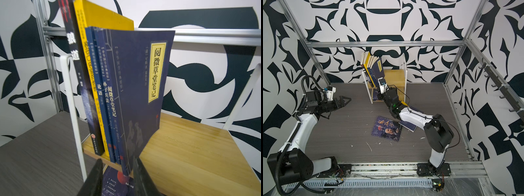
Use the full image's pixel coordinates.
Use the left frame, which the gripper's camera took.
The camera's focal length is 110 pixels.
lateral correction for the end navy book located at x=138, y=93: Right 1.3 in.
range to the end navy book located at x=138, y=93: 6.6 in.
